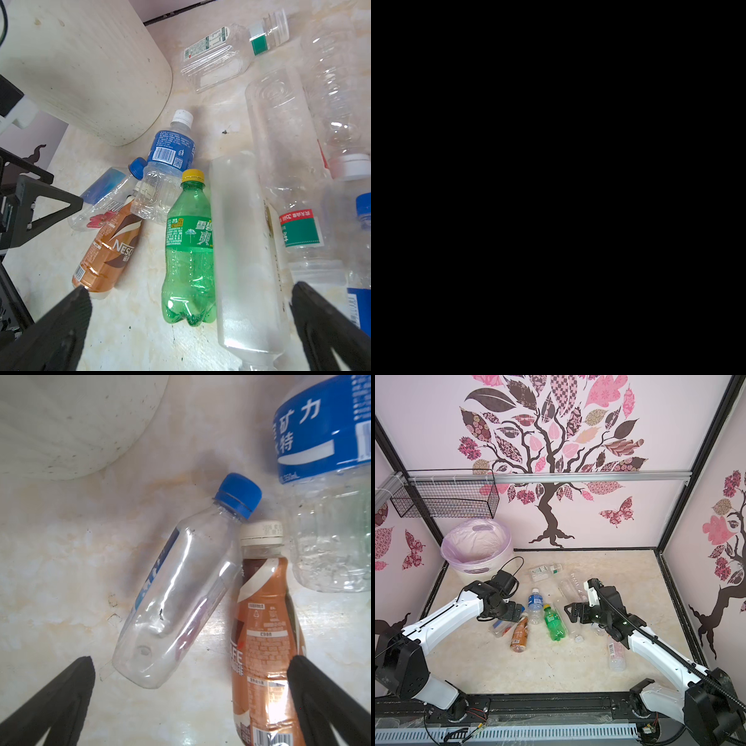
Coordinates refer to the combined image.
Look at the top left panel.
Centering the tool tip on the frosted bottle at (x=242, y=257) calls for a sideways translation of 50 millimeters right.
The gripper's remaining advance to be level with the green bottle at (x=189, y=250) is 101 millimeters.
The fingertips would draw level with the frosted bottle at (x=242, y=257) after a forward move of 78 millimeters.
